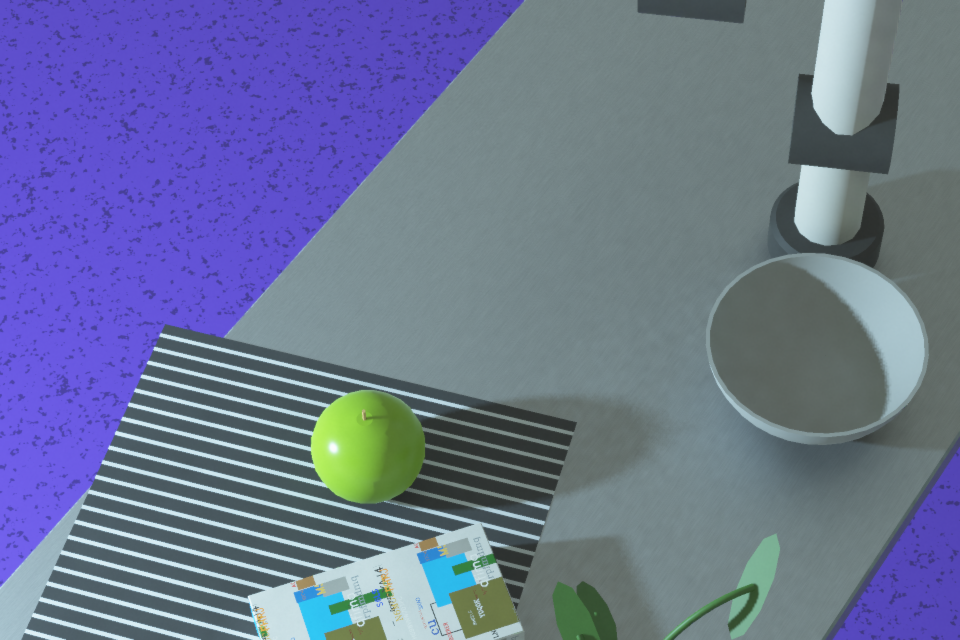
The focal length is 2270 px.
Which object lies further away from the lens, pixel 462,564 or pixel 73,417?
pixel 73,417
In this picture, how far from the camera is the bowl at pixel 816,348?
approx. 1.68 m
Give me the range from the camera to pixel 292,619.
approx. 1.53 m
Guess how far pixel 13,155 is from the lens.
approx. 2.79 m
